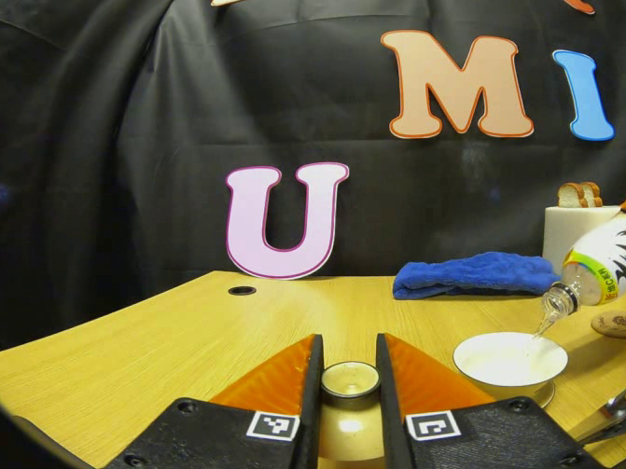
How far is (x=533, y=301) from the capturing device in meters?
0.370

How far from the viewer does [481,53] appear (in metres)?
0.518

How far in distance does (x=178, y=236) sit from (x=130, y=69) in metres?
0.519

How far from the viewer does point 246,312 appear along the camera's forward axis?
0.426 m

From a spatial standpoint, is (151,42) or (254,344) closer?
(254,344)

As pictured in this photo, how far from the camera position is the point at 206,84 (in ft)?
2.137

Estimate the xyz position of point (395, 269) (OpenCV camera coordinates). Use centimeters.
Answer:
(18.6, 9.6, 66.4)

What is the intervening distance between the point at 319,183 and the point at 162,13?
2.623 ft

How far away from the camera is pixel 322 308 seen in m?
0.452

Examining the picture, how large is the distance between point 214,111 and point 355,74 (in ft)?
1.192

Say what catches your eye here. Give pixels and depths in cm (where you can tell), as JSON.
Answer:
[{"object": "blue cloth", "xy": [472, 275], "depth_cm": 43.1}, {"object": "table", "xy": [146, 350], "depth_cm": 27.2}, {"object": "coaster", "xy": [620, 324]}, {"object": "teacup lid", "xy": [350, 379]}, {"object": "toaster", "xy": [579, 233]}]

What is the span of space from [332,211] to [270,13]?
66.9 cm

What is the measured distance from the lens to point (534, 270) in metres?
0.415

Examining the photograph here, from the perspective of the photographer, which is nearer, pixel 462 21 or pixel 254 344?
pixel 254 344

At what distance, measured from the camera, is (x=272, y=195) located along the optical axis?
68.5 centimetres

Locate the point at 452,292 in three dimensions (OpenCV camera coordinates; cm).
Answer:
(23.4, 11.9, 46.5)

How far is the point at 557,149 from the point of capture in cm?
52.3
